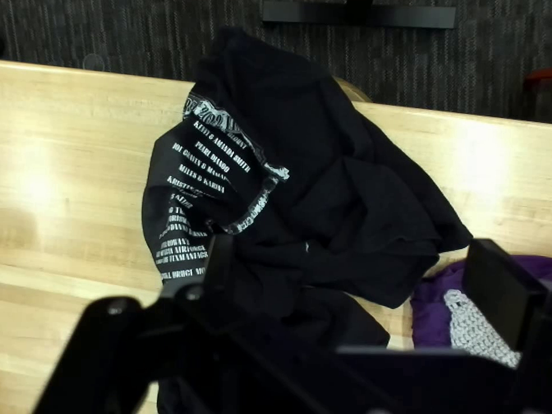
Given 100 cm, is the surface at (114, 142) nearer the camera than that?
yep
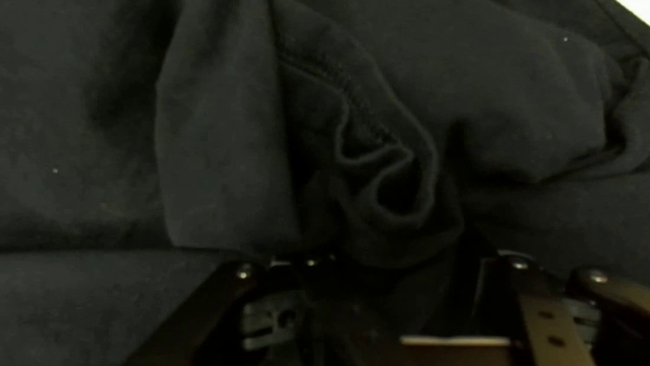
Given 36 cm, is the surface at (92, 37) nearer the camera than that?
yep
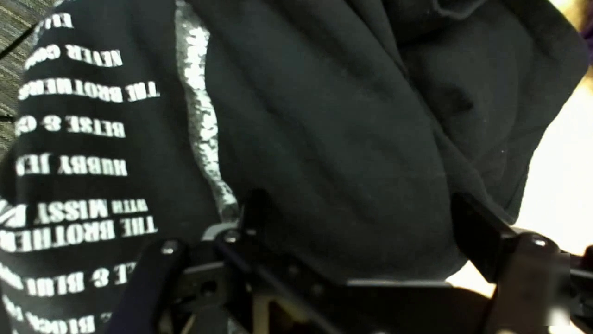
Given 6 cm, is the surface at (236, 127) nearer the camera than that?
nope
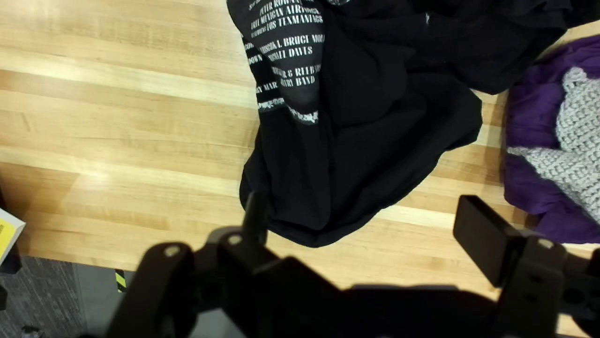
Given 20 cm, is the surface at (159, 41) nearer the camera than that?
nope
